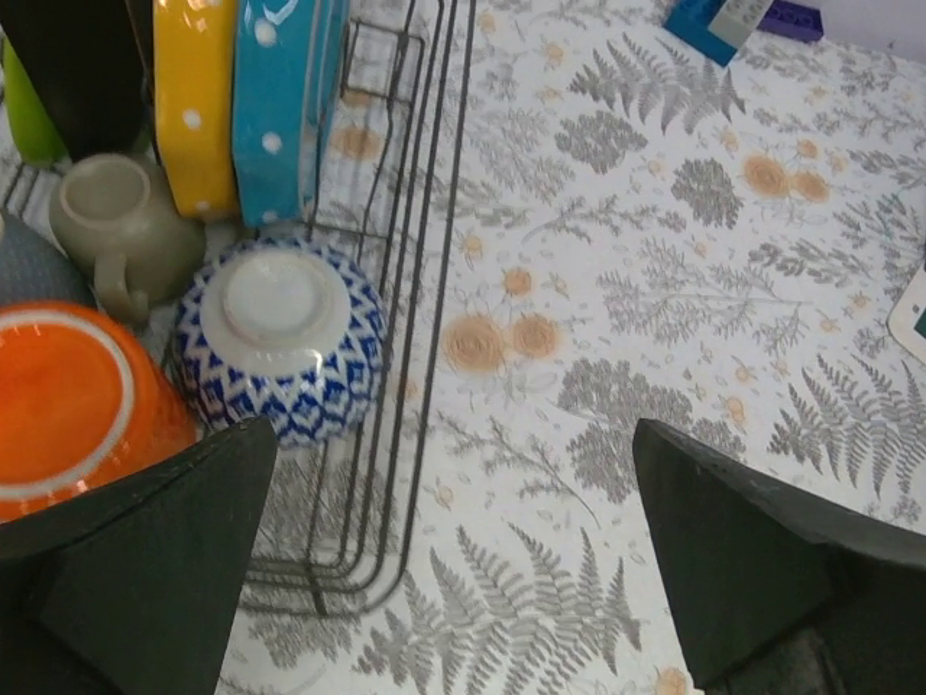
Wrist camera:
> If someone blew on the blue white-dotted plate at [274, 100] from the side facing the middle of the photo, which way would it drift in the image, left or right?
Left.
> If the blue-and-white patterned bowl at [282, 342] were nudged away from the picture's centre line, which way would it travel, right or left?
Left.
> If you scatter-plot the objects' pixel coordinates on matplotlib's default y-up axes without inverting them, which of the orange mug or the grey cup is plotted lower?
The grey cup.
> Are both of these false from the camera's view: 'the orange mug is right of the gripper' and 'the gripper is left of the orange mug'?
Yes.
